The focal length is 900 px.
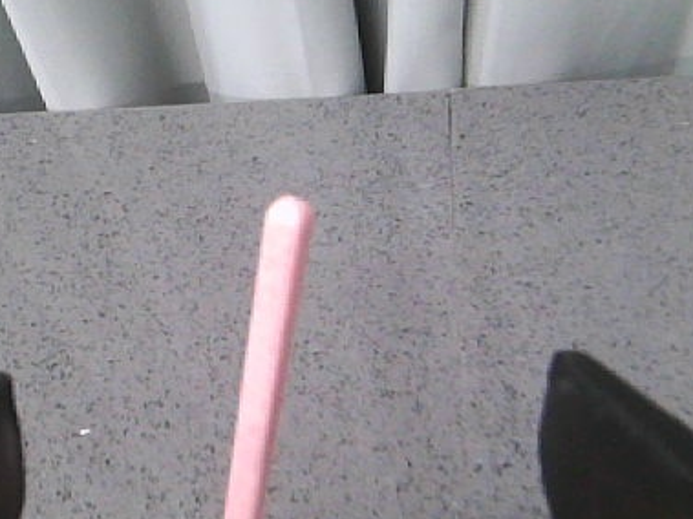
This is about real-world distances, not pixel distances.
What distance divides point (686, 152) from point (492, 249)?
106 mm

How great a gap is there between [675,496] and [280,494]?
0.28m

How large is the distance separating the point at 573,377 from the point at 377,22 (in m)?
0.39

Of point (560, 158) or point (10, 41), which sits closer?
point (560, 158)

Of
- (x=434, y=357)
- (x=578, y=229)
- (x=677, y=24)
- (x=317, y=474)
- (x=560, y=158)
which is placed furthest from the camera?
(x=677, y=24)

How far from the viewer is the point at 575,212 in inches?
16.53

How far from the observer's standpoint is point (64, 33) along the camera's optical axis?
0.47 metres

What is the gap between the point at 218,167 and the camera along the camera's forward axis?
18.17 inches

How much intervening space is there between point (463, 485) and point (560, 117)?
199 mm

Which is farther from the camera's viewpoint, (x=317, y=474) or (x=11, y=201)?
(x=11, y=201)

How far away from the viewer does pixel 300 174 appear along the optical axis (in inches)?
17.82

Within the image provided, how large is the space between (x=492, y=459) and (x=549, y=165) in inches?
6.04

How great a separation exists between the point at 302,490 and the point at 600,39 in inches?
10.90

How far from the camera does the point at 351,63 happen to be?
47.9cm

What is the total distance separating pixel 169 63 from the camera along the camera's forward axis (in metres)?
0.53

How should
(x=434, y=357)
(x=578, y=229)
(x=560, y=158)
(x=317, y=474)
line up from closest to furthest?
(x=317, y=474), (x=434, y=357), (x=578, y=229), (x=560, y=158)

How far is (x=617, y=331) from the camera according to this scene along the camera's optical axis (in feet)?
1.25

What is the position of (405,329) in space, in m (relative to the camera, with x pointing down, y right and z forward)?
(0.030, 0.025, 0.391)

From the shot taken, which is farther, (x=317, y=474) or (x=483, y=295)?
(x=483, y=295)

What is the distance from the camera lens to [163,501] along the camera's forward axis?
1.158ft

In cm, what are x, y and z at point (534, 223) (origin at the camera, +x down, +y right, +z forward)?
(-1.7, 8.5, 41.8)

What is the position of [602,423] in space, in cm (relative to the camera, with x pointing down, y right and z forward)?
(1.7, 2.6, 9.9)

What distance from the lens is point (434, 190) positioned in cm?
43.7
